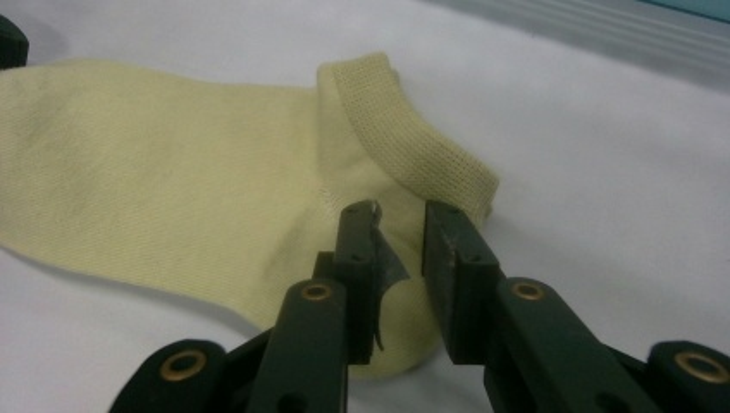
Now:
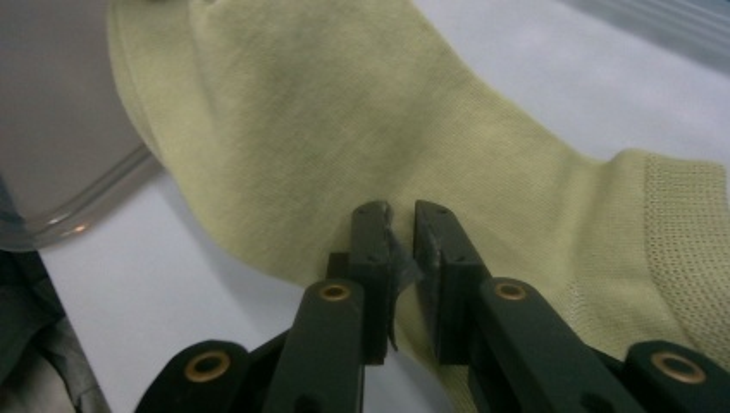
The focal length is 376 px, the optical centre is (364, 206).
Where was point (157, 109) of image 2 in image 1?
out of view
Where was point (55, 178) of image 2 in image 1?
out of view
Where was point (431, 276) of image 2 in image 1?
on the gripper
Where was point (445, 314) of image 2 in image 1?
on the gripper
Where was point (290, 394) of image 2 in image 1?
on the gripper
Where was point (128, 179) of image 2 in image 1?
out of view
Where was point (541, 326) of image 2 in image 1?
on the gripper
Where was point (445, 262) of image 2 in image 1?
on the gripper
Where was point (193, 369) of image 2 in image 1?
on the gripper
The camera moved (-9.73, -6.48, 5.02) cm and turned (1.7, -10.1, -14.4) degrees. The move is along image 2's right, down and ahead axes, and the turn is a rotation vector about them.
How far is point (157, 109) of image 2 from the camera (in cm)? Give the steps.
Match in image 1: out of view, so can't triangulate
Depth by eye ~ 8.6 cm
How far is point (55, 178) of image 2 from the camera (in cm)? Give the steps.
Match in image 1: out of view, so can't triangulate
Depth by eye ~ 15.1 cm
